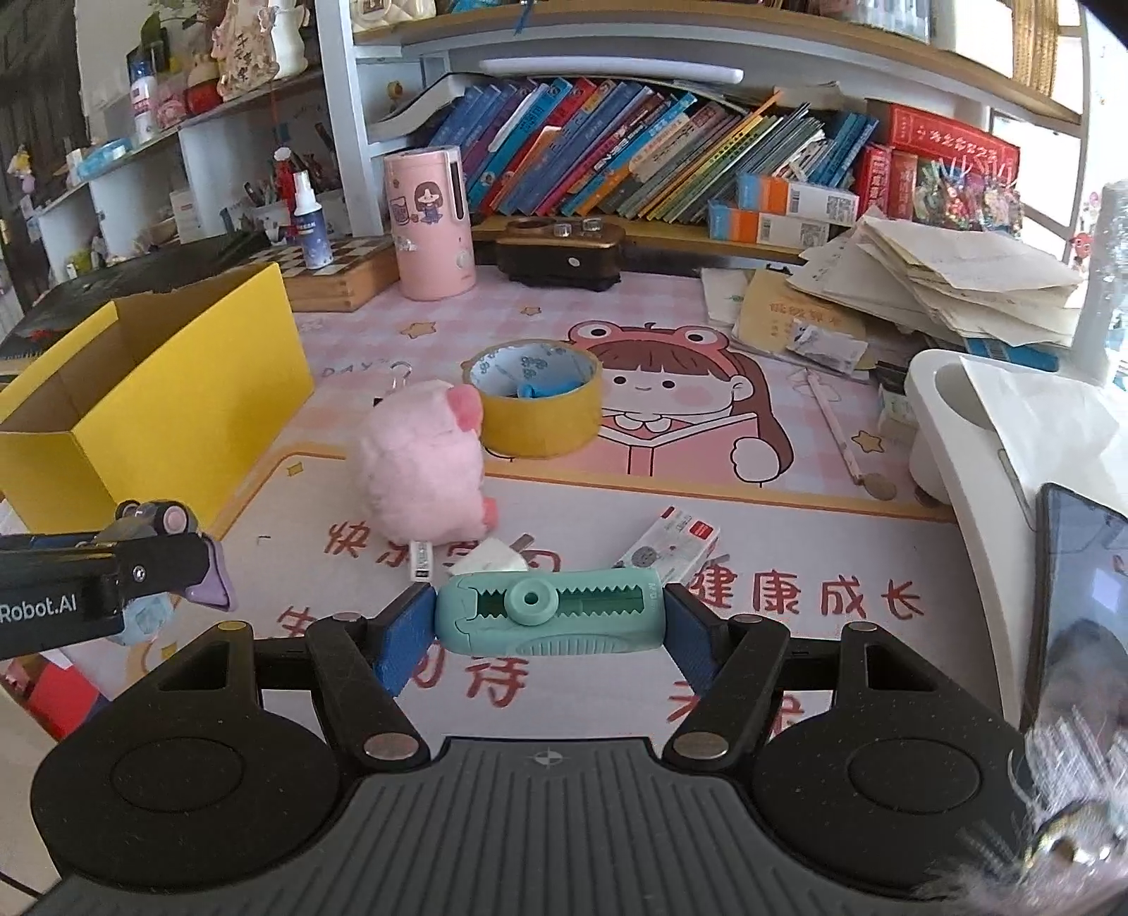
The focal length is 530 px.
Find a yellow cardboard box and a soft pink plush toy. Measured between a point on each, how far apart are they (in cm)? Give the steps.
Yellow cardboard box: at (162, 399), depth ≈ 24.5 cm
Soft pink plush toy: at (417, 456), depth ≈ 23.4 cm
Gap across the image ≈ 16.7 cm
Depth gap = 24.5 − 23.4 = 1.1 cm
Distance = √(gap across the image² + depth gap²) = √(16.7² + 1.1²) = 16.7 cm
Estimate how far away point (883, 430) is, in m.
0.320
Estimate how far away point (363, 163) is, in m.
0.560
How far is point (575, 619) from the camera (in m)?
0.130
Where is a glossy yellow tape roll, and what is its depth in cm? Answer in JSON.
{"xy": [519, 428], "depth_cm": 31.3}
